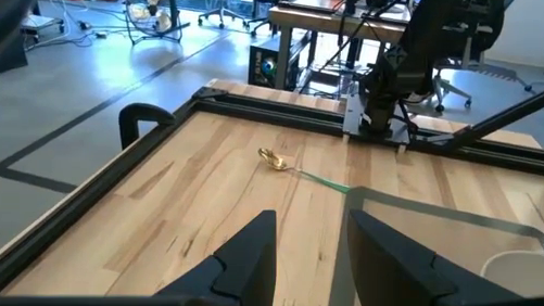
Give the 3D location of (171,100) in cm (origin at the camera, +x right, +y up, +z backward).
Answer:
(-83.1, 43.2, -294.5)

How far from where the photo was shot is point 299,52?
2860 millimetres

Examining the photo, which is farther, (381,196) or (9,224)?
(9,224)

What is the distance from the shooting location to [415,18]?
54.3 centimetres

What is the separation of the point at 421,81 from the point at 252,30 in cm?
465.4

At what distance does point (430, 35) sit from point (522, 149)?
1.090 feet

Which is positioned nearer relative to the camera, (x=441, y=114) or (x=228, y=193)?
(x=228, y=193)

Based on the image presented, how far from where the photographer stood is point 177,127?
0.669 metres

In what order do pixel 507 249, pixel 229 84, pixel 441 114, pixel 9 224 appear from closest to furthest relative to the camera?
1. pixel 507 249
2. pixel 229 84
3. pixel 9 224
4. pixel 441 114

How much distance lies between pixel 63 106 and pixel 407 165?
108.71 inches

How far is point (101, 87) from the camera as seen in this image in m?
3.040

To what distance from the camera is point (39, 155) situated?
6.895 ft

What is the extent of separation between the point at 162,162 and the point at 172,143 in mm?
59

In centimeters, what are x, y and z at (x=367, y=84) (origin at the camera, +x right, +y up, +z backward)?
(17.6, 12.6, -64.7)

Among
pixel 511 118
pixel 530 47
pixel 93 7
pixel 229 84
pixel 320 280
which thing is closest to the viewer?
pixel 320 280

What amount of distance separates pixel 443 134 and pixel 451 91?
3.021 meters

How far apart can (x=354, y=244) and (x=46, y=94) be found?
3322 millimetres

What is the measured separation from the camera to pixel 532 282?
1.120 feet

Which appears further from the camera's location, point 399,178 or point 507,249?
point 399,178

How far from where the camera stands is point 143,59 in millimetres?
3778

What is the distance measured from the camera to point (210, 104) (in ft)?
2.443

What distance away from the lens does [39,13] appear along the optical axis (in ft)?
14.715

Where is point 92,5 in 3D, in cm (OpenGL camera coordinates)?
(-248.0, 203.5, -499.8)
